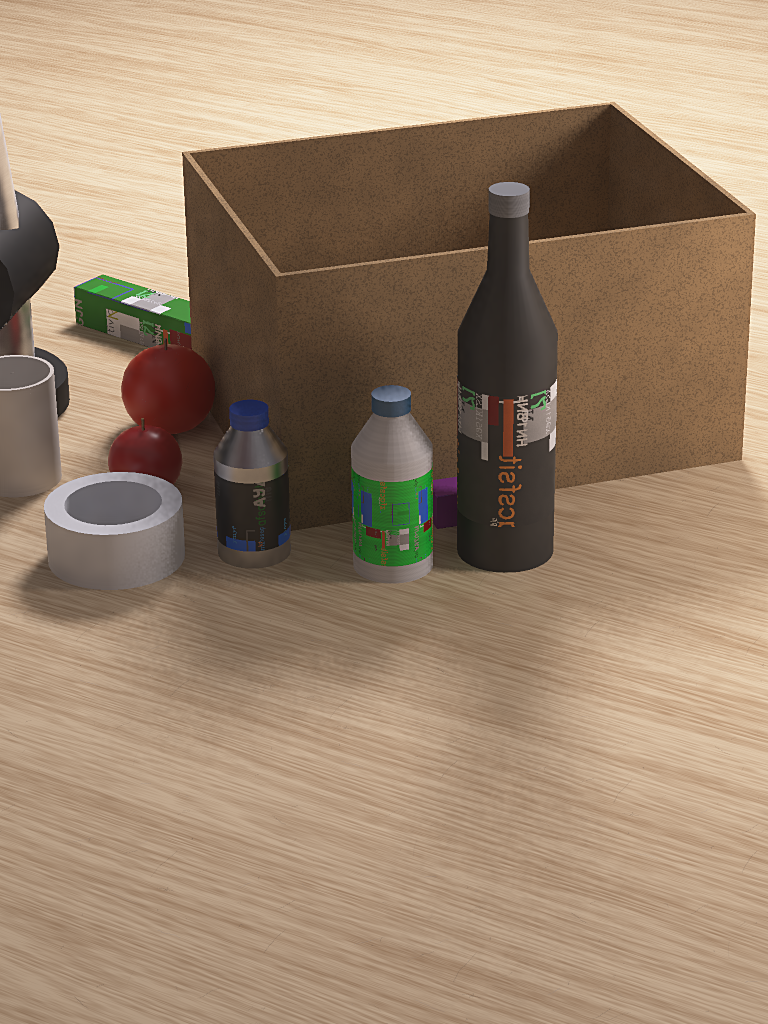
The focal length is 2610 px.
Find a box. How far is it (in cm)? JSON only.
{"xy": [132, 312], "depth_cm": 241.5}
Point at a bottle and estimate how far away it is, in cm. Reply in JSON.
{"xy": [506, 403], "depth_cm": 195.8}
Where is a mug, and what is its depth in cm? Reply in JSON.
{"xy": [28, 427], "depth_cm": 212.4}
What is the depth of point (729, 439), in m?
2.183
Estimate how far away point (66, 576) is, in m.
2.017
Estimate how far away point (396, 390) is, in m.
1.976
